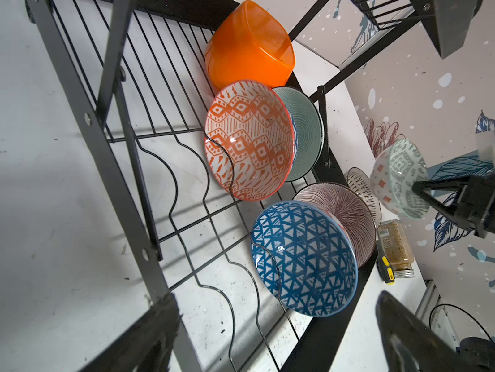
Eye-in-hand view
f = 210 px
Operator: Aligning with the red-patterned bowl at (248, 138). Lateral correction? Vertical correction (cm)? Round it.
Robot: 3 left and 1 up
Operator: Which way and how far, on each of its three axes, should the hand travel to reach the mint bowl at (307, 132) (cm)? Round it.
Robot: 4 right, 2 up and 19 forward
Operator: How far across, left or right, is the grey striped bowl at (337, 206) from the jaws (cm)? Round it.
Robot: 8 right
Operator: fingertips to the blue-patterned bowl at (304, 258) under 30 cm? True or false?
Robot: true
